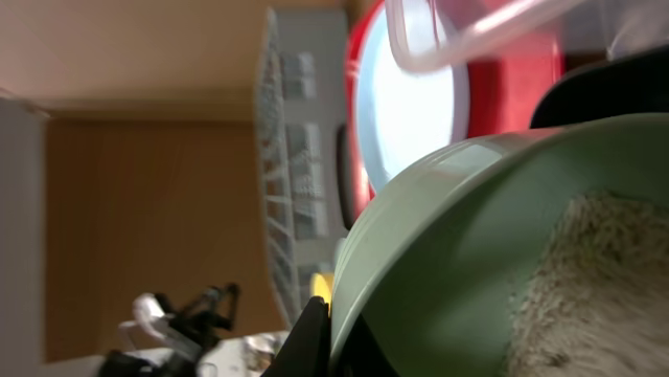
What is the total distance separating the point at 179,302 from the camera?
984mm

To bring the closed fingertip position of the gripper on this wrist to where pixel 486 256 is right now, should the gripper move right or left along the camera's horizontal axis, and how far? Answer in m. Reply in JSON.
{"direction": "right", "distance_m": 0.052}

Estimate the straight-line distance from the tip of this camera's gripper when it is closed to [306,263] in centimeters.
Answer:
37.0

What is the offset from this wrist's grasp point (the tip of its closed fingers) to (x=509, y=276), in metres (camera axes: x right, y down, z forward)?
(0.062, -0.004, 0.022)

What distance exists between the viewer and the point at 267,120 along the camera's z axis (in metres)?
0.81

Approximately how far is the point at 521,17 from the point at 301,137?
1.002 feet

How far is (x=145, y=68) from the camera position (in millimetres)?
784

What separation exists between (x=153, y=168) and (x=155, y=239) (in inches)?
8.10

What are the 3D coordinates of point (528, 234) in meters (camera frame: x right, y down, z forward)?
(0.065, 0.015, 0.111)

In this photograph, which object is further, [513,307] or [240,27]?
[240,27]

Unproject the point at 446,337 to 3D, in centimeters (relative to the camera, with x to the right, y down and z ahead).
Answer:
(4.2, 5.4, 12.1)

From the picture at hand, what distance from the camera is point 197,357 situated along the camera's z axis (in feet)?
1.49

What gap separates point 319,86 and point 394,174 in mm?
183

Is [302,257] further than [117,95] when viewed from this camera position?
No

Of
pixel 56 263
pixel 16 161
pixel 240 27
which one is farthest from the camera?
pixel 56 263

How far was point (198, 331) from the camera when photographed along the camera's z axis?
463mm

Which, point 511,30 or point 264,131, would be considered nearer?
point 511,30

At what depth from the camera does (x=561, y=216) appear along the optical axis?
0.11 meters

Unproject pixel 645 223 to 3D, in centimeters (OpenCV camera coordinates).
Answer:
(9.6, 1.1, 10.3)

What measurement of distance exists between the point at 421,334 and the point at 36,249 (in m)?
1.11

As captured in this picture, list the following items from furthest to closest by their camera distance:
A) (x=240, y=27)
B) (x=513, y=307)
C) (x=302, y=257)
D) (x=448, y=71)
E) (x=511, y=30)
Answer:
1. (x=240, y=27)
2. (x=302, y=257)
3. (x=448, y=71)
4. (x=511, y=30)
5. (x=513, y=307)

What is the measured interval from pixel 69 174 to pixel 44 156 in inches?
3.10

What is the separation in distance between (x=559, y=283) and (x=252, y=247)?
0.99m

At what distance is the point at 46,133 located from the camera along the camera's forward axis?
920 mm

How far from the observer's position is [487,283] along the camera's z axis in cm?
11.7

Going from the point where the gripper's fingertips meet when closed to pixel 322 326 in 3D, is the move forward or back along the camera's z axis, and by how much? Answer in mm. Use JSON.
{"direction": "back", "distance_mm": 21}

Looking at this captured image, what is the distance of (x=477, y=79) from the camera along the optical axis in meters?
0.23
